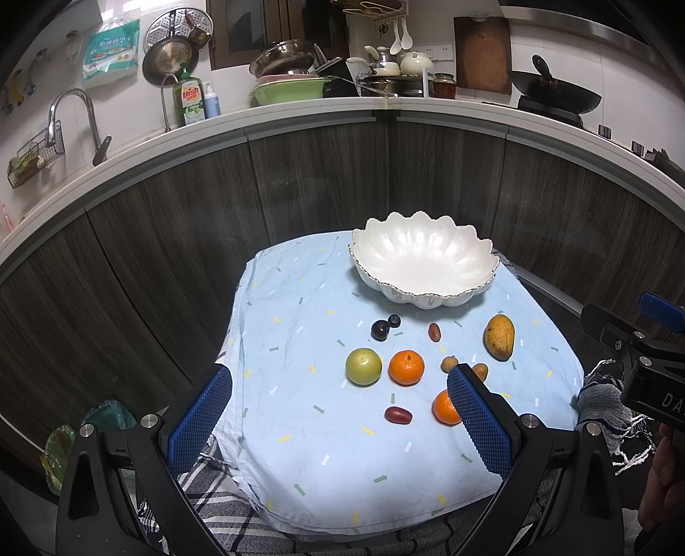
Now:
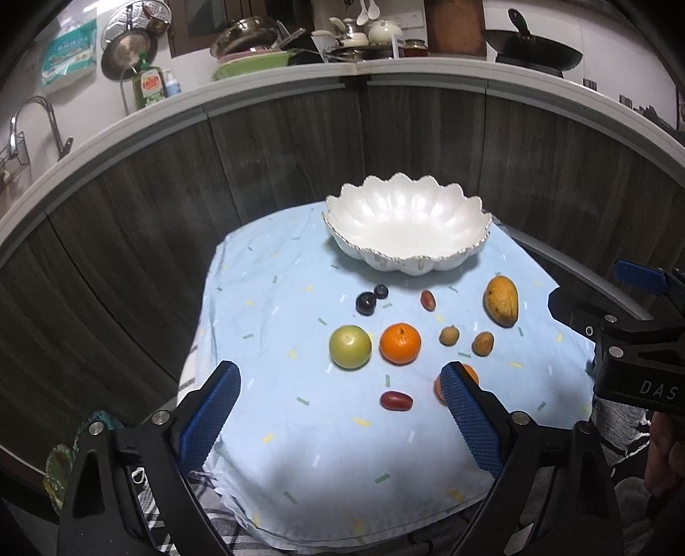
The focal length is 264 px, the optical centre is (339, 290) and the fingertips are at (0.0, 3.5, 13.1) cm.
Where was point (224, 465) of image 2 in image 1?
[247, 456]
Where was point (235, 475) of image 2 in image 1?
[254, 466]
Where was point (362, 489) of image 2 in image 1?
[362, 487]
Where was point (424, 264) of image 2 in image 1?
[434, 300]
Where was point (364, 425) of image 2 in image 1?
[369, 434]
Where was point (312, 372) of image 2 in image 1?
[329, 386]
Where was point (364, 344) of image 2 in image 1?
[376, 366]
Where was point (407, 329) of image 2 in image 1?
[414, 355]
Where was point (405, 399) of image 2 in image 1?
[406, 414]
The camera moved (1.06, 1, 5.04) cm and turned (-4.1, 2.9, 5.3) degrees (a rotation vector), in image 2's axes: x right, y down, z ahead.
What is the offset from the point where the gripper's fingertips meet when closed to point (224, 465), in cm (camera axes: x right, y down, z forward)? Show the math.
Match in image 1: (247, 456)
Lens distortion: too large to triangulate
Depth ≈ 20.5 cm
Right of the camera ≈ -11.6 cm
Down from the camera ≈ 17.8 cm
Offset = (right, down, depth) − fingertips = (-11.6, 17.8, 20.5) − (0.0, 3.5, 13.1) = (-11.6, 14.3, 7.4) cm
Between the fingers? no
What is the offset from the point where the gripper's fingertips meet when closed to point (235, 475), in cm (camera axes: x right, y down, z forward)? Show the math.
Match in image 1: (254, 466)
Lens distortion: too large to triangulate
Depth ≈ 19.8 cm
Right of the camera ≈ -10.2 cm
Down from the camera ≈ 18.3 cm
Offset = (right, down, depth) − fingertips = (-10.2, 18.3, 19.8) − (0.0, 3.5, 13.1) = (-10.2, 14.8, 6.7) cm
Between the fingers? no
